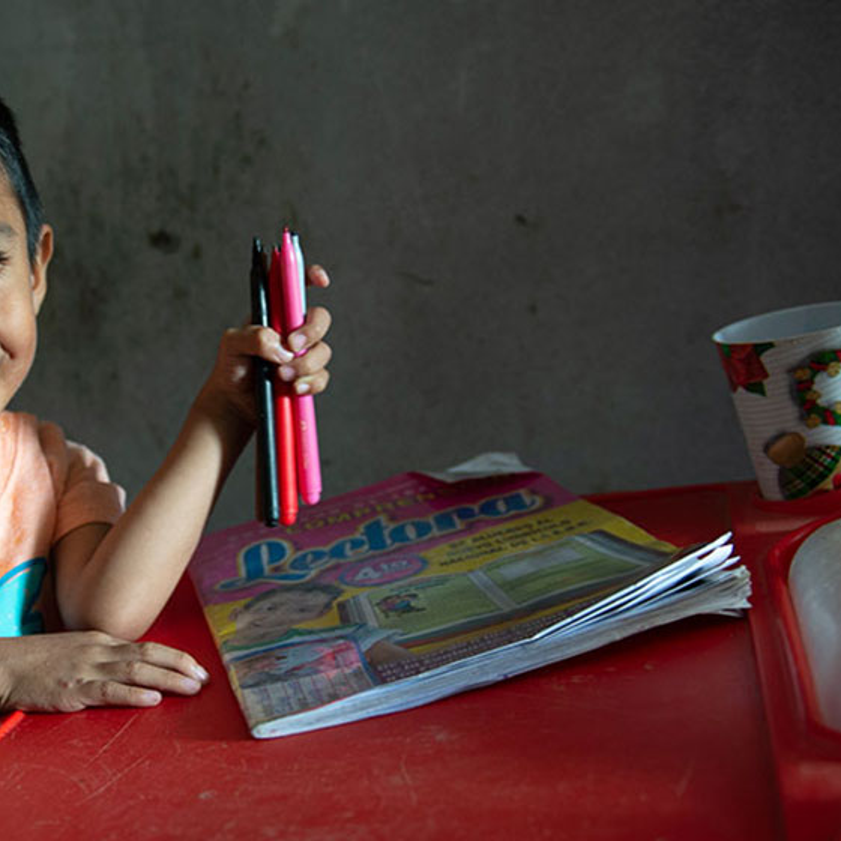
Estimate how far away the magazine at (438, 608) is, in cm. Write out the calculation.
Edges: (230, 682), (727, 534)
True span ≈ 34.6 cm
Span in pixels = √((727 − 230)² + (682 − 534)²) = 519 px
Focal length ≈ 1150 px
Depth = focal length × true span ÷ span in pixels = 1150 × 34.6 ÷ 519 = 76.7 cm
